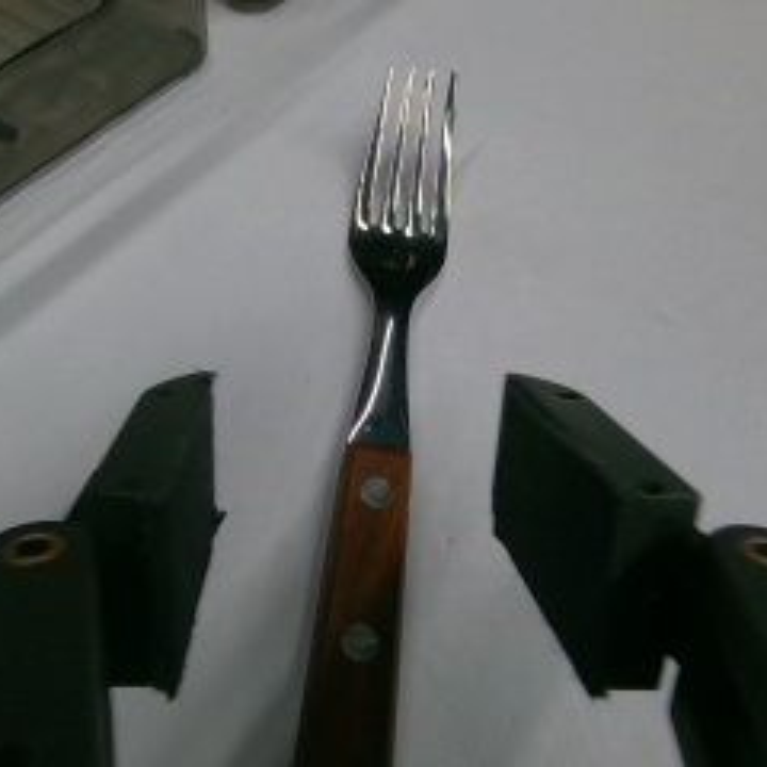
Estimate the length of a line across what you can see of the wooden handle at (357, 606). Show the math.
Actual size ≈ 1.3 cm
Opposite edges: (320, 604), (396, 610)
Apparent size = √((396 - 320)² + (610 - 604)²) = 76 px
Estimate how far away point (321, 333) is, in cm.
15.8
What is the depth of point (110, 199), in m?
0.177
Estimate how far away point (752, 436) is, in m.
0.148
